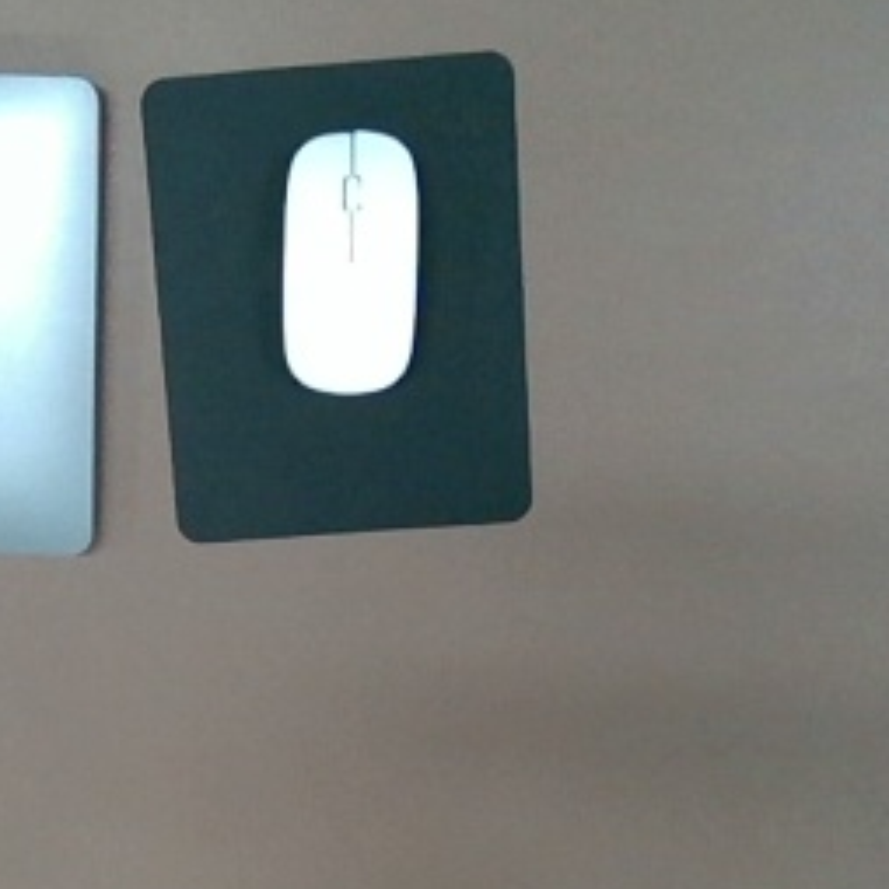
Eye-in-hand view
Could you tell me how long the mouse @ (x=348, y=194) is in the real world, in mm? 114 mm
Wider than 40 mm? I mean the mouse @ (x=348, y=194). yes
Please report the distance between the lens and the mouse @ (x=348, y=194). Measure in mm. 589 mm
